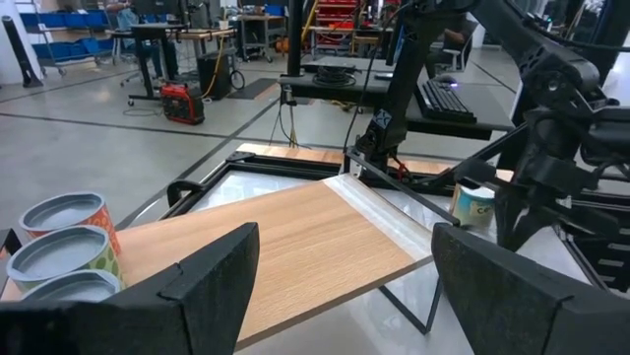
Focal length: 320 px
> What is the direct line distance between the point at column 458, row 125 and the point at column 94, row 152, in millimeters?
3127
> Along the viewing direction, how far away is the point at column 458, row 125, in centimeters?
98.4
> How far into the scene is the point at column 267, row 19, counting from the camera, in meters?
5.765
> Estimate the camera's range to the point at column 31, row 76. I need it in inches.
184.8
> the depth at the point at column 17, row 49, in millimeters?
4523
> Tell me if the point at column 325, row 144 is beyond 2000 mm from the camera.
Yes
